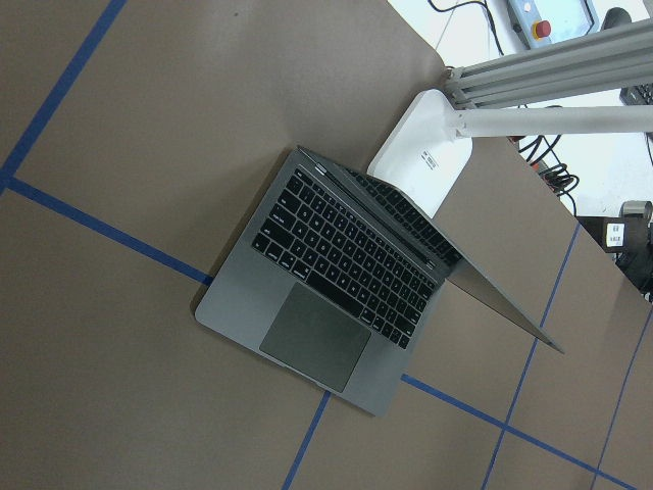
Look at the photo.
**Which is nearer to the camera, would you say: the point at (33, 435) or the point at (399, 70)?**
The point at (33, 435).

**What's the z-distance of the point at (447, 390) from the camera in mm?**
Roughly 711 millimetres.

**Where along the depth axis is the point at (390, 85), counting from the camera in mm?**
Roughly 593 millimetres.

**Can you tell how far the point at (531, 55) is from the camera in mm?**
Roughly 548 millimetres.

